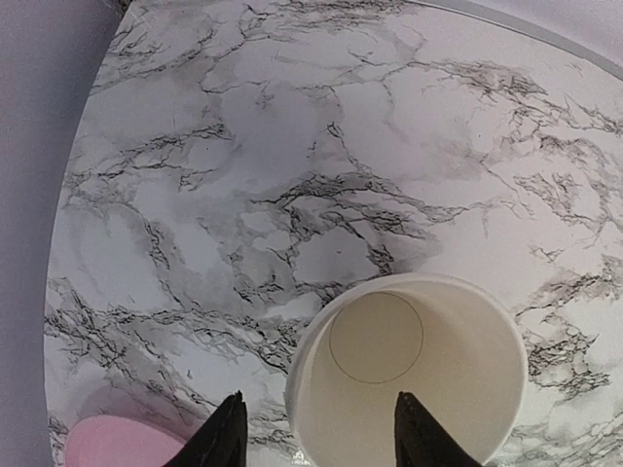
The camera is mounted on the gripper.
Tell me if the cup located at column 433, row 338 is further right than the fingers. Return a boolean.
True
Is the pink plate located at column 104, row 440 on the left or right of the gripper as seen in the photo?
Left
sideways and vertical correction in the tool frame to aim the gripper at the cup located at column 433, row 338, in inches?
2.8 inches to the right and 1.8 inches down
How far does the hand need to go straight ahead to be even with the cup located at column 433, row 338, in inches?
~3.3 inches
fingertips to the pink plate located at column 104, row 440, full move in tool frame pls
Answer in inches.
7.7 inches to the left, 6.7 inches down and 2.3 inches forward
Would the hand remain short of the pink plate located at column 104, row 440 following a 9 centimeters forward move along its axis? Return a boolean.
False
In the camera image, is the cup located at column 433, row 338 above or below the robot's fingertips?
Above
